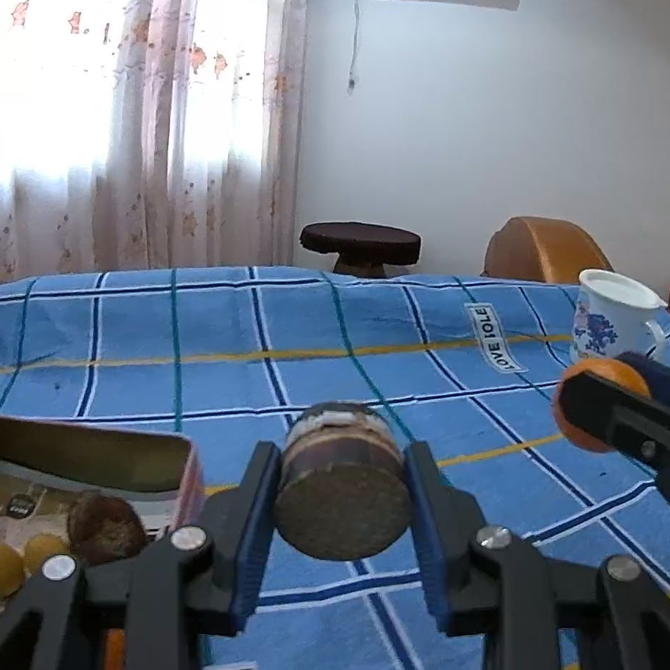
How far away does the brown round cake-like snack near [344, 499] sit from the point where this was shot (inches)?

3.8 inches.

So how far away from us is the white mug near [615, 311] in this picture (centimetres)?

37.5 centimetres.

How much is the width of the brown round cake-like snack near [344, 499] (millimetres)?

28 millimetres.

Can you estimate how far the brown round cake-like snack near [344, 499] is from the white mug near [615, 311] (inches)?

15.6 inches.

